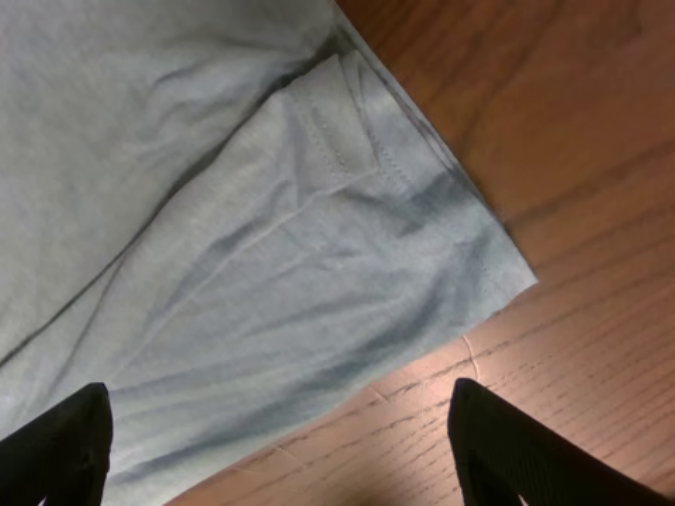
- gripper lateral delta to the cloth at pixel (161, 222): left 6 cm
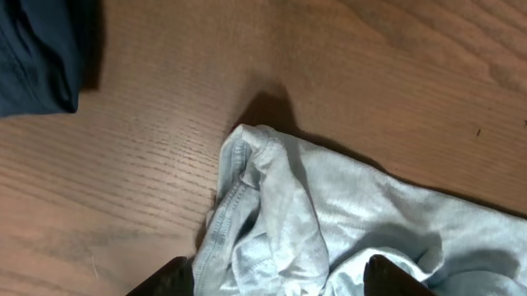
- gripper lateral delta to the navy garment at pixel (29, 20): left 13 cm
